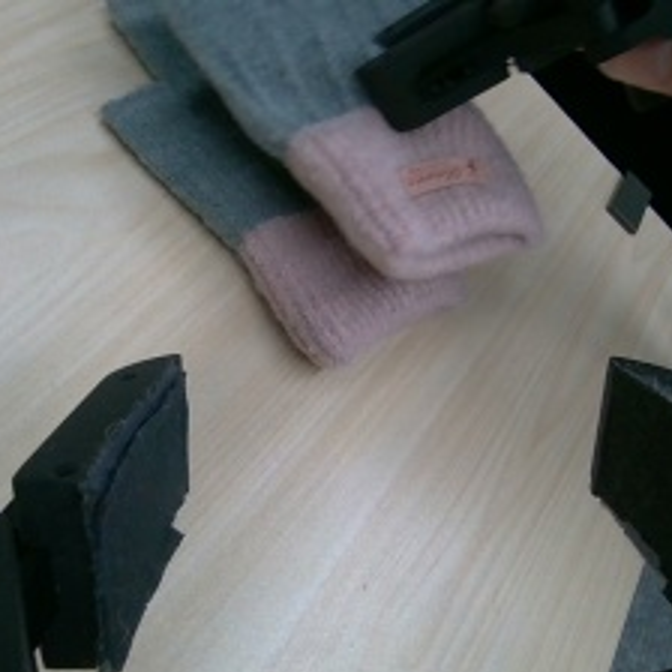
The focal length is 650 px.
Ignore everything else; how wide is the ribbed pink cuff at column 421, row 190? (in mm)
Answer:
47 mm
